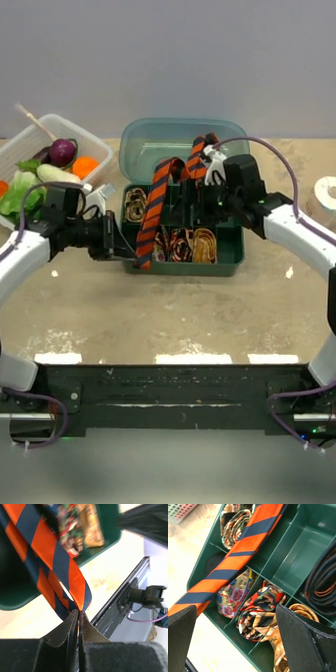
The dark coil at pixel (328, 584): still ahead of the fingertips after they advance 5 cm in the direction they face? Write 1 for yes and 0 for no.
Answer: 0
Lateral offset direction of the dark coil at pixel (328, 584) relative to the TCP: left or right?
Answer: right
